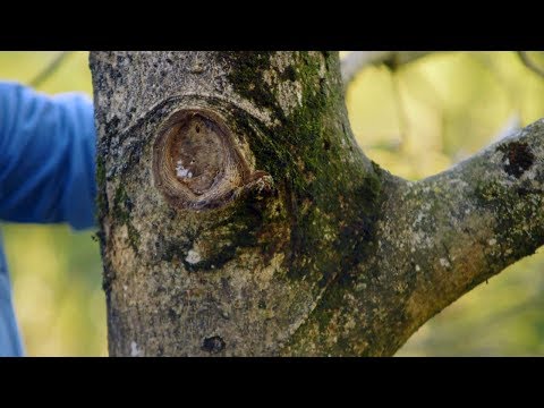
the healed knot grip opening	8.7 cm
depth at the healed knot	111.9 cm
